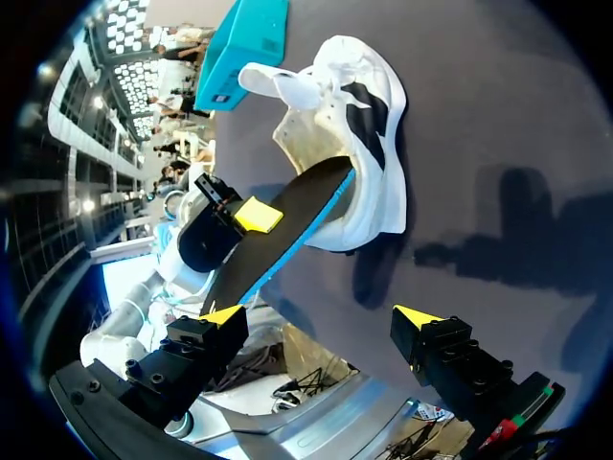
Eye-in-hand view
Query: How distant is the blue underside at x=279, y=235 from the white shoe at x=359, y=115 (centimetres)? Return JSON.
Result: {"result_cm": 13.1}
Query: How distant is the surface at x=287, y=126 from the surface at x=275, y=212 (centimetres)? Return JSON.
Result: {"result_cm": 9.0}
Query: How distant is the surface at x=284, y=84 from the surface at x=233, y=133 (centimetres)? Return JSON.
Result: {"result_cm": 58.2}
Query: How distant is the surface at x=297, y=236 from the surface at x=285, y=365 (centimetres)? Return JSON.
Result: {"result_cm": 320.4}
